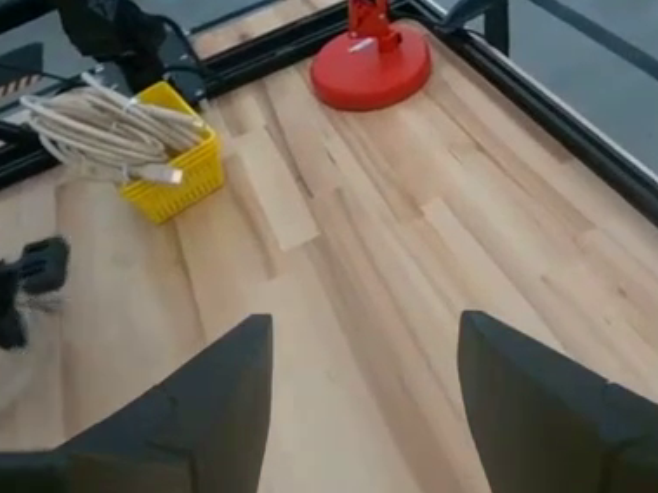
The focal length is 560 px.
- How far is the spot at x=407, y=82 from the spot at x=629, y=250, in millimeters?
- 306 mm
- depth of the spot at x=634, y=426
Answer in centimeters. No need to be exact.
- 7 cm
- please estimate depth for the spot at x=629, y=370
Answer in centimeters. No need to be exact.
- 41 cm
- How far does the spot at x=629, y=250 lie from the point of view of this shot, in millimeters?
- 466 mm
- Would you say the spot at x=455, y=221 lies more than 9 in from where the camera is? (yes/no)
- Yes
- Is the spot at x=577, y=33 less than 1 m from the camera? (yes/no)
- No
